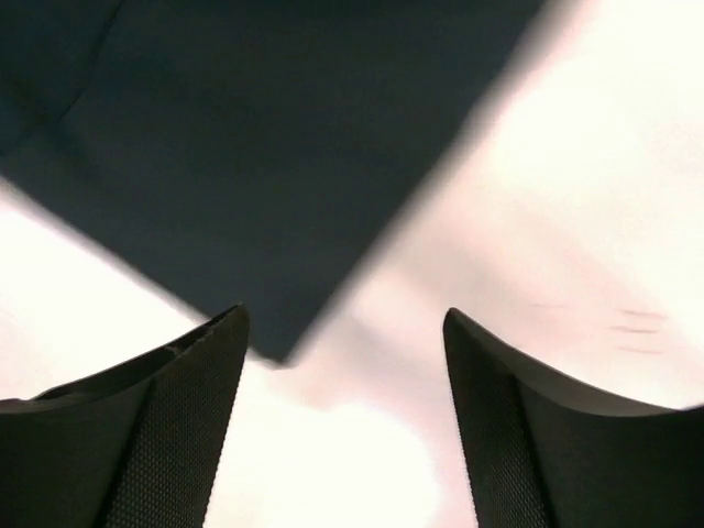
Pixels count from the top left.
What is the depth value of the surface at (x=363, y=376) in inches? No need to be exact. 10
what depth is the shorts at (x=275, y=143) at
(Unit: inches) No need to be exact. 9
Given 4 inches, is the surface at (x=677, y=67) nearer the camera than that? No
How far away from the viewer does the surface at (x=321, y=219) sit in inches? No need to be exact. 9
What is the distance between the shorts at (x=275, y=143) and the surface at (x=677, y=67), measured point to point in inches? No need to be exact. 9
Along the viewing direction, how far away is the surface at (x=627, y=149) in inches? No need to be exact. 9
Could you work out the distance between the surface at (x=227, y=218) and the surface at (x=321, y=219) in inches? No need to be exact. 2
